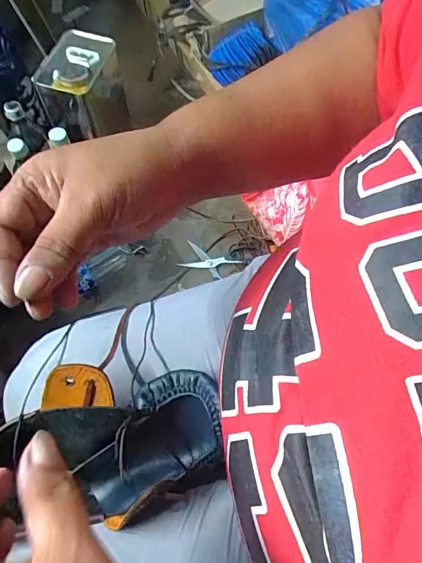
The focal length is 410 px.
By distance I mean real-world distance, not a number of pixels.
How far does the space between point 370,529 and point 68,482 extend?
4.95 inches

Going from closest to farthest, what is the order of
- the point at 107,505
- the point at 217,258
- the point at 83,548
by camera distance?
1. the point at 83,548
2. the point at 107,505
3. the point at 217,258

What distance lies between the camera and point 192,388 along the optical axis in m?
0.325

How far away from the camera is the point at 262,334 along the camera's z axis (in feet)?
0.811

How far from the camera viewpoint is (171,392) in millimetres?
328

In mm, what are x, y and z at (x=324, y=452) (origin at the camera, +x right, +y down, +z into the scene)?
(45, 68, 165)

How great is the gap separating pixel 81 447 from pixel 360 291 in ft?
0.906

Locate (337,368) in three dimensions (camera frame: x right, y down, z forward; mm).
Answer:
(51, 35, 164)

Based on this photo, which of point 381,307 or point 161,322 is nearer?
point 381,307

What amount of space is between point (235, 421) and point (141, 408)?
0.331ft

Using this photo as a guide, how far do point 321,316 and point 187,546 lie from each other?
227 mm

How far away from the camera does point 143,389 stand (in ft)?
1.090

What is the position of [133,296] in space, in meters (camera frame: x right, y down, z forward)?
(-0.154, 0.030, 0.826)

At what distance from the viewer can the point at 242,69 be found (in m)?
0.721

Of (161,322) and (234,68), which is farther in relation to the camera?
(234,68)

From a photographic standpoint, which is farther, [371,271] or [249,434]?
[249,434]

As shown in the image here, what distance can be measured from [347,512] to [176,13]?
1.050 metres

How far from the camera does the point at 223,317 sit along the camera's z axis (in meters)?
0.365

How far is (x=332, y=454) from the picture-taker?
162mm

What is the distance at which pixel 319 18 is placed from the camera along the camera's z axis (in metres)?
0.646

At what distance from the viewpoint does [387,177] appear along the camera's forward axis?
15.8 centimetres

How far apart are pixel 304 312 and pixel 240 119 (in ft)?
0.427

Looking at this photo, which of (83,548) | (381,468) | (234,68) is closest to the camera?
(381,468)
